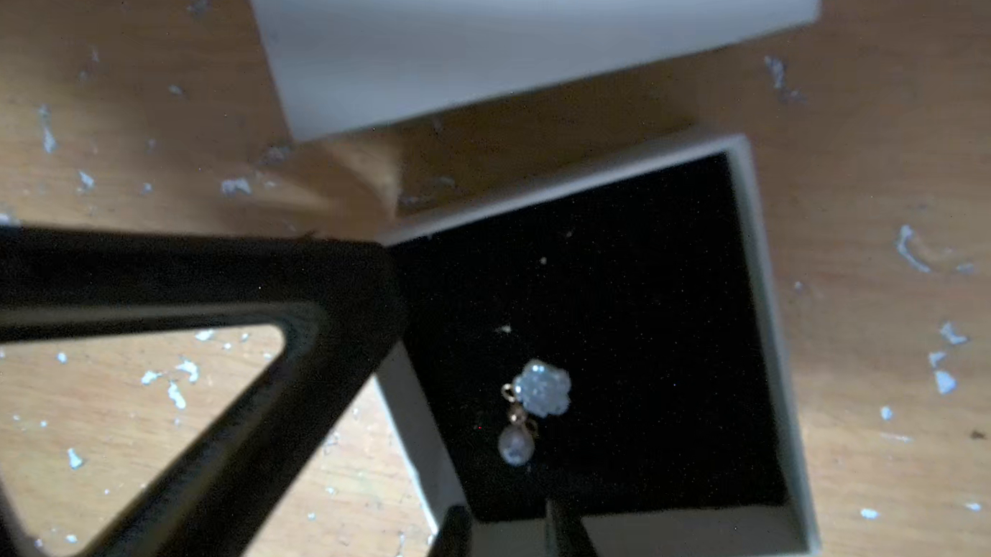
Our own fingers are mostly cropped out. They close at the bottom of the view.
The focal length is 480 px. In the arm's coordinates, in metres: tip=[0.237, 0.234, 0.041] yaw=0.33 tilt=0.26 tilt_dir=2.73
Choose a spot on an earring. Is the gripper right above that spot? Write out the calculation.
Earring: at (539, 404)
Where the gripper would land: (508, 476)
Offset right in the picture ≈ 0.006 m
Offset up in the picture ≈ 0.018 m
Picture right, in the arm's axes = (cos(yaw), sin(yaw)) = (cos(0.33), sin(0.33)) = (0.946, 0.324)
Picture up, in the arm's axes = (-sin(yaw), cos(yaw)) = (-0.324, 0.946)
Move = offset right × picture right + offset up × picture up = 0.006 × (0.946, 0.324) + 0.018 × (-0.324, 0.946) = (0.000, 0.019) m
Target = tip + move = (0.237, 0.234) + (0.000, 0.019) = (0.237, 0.253) m
Length of the move = √(0.000² + 0.019²) = 0.019 m
Lined up (within 0.02 m)? 0.019 < 0.02, so yes
